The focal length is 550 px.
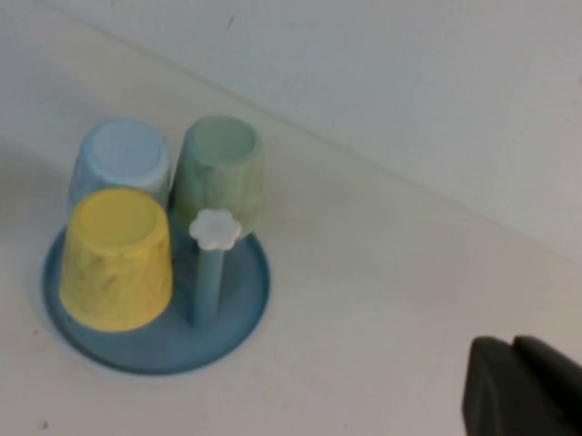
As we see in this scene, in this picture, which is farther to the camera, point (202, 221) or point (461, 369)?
point (461, 369)

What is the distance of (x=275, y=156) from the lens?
583 mm

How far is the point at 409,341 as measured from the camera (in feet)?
1.607

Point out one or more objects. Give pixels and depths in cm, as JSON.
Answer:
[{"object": "free white-tipped peg", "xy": [215, 231], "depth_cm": 35.6}, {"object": "stand", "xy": [250, 290], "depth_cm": 48.6}]

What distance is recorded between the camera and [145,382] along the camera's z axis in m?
0.425

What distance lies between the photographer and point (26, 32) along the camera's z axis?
61.7 cm

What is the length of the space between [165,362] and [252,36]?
1.107 ft

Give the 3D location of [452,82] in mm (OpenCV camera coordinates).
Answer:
(149, -135, 507)

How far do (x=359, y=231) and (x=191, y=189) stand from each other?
0.203m

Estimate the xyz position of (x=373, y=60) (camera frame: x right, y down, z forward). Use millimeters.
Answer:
(80, -162, 527)

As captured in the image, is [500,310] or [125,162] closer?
[125,162]

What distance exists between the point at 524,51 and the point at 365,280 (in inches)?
9.38

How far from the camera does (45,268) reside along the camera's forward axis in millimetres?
456

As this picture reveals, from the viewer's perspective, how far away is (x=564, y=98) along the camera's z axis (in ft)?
1.558

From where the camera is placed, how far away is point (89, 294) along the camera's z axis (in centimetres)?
35.5

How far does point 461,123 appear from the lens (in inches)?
20.92

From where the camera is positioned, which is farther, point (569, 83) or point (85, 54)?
point (85, 54)

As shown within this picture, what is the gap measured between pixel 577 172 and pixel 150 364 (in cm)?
41.4
